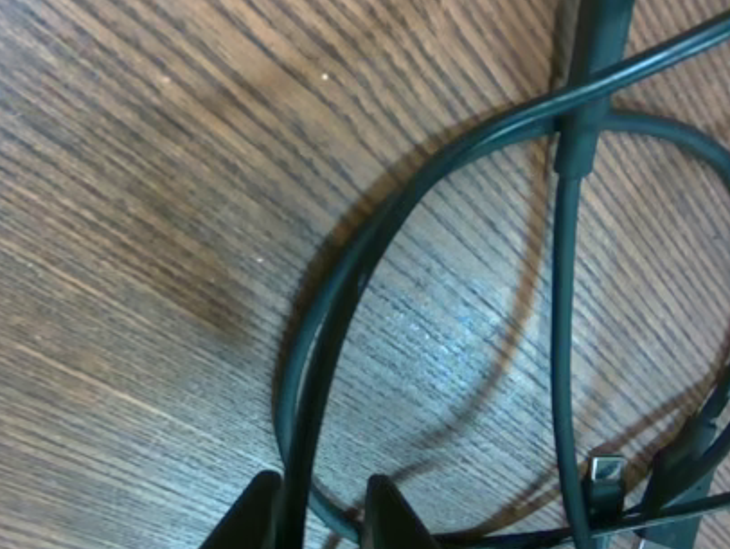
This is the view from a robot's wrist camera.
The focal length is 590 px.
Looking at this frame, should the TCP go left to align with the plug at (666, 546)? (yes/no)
no
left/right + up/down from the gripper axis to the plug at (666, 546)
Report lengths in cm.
10.3 centimeters to the right, 7.3 centimeters down
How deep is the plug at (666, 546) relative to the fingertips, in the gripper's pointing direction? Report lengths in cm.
about 5.4 centimeters
